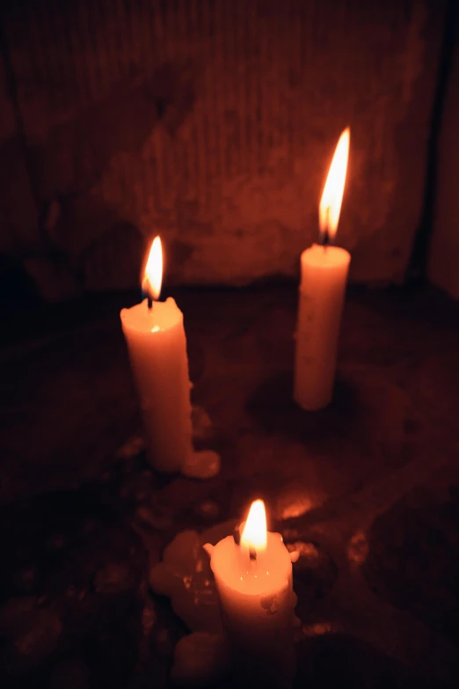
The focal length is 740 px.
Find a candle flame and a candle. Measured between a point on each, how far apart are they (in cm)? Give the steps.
Candle flame: at (334, 186), depth ≈ 28.4 cm
Candle: at (323, 295), depth ≈ 29.2 cm
Gap in the image plane ≈ 4.1 cm
Depth gap = 29.2 − 28.4 = 0.8 cm
Total distance = √(gap in the image plane² + depth gap²) = √(4.1² + 0.8²) = 4.2 cm
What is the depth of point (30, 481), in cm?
29.2
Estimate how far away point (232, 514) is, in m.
0.275
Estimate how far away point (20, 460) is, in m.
0.302
